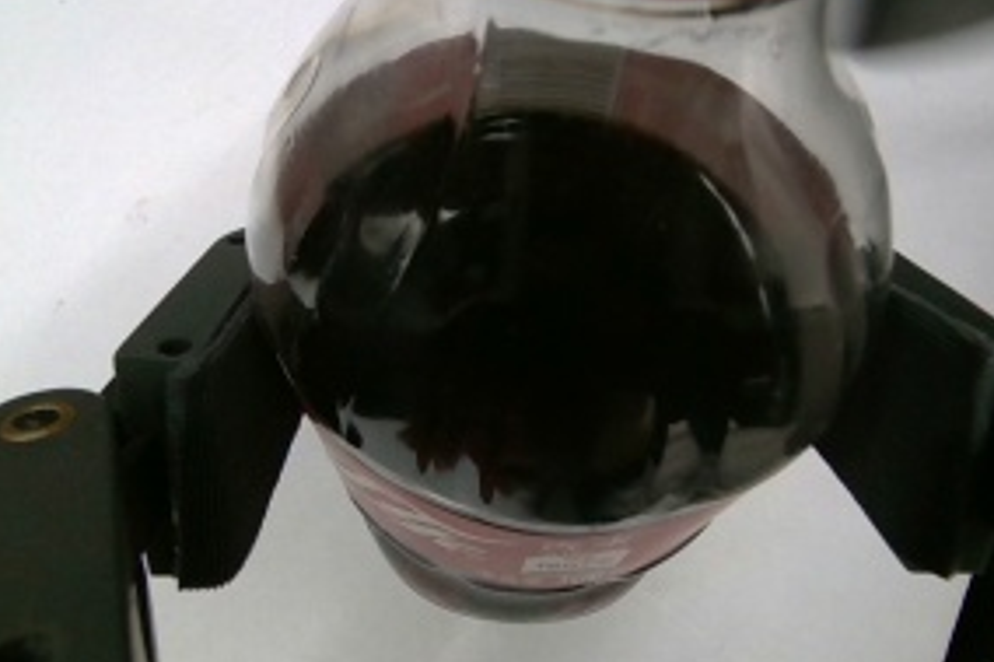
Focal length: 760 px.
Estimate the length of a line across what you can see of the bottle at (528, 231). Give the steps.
Actual span ≈ 6.8 cm
Edges: (250, 231), (887, 231)
Span in the image = 887 - 250 = 637 px
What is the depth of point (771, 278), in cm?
6.9
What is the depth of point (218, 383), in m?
0.078
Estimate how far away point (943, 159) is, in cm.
28.2
